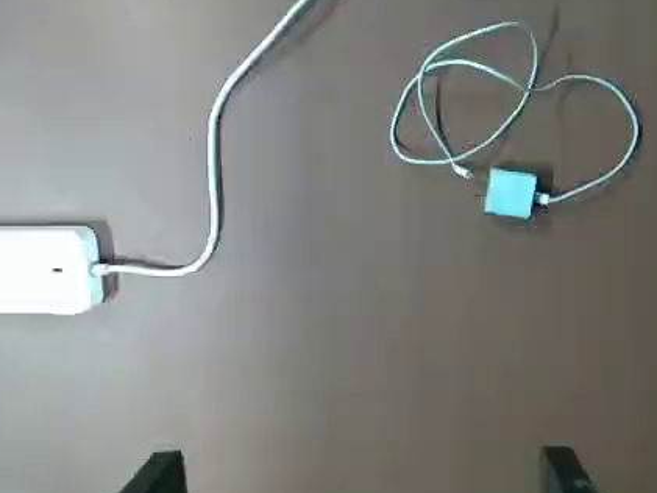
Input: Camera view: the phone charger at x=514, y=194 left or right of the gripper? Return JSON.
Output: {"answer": "right"}
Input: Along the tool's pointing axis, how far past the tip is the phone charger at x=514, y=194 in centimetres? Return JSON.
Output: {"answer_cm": 42.5}
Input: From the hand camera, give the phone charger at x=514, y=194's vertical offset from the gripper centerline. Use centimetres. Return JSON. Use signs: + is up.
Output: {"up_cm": 5.2}
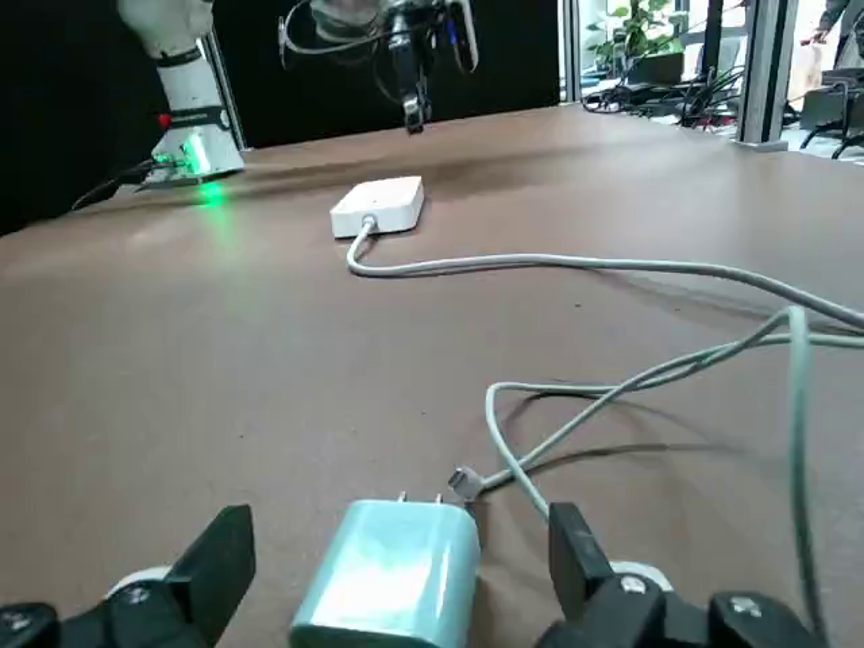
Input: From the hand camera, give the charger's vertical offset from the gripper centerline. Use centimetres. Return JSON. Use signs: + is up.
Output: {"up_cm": -0.8}
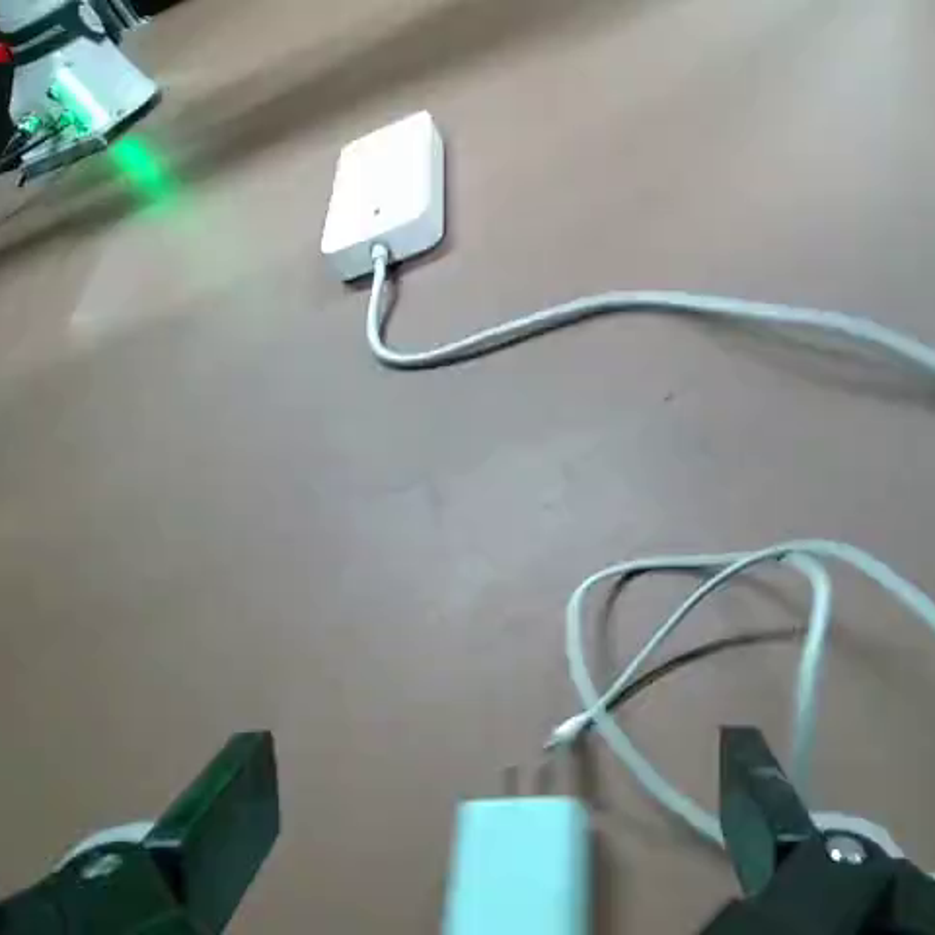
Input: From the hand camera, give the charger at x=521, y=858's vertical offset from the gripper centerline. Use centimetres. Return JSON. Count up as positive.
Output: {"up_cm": -7.8}
